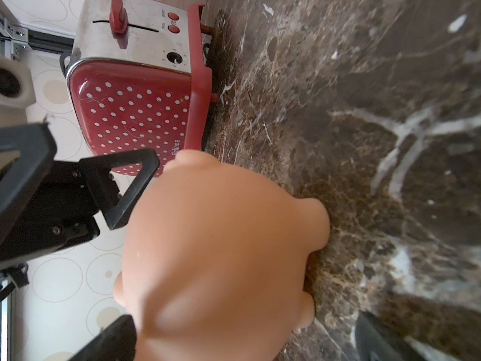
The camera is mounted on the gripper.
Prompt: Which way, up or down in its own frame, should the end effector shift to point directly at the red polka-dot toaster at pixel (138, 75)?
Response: up

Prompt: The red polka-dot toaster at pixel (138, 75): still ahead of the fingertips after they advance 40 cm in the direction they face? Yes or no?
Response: no

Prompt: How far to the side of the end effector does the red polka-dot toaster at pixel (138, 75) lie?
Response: left by 0.137 m

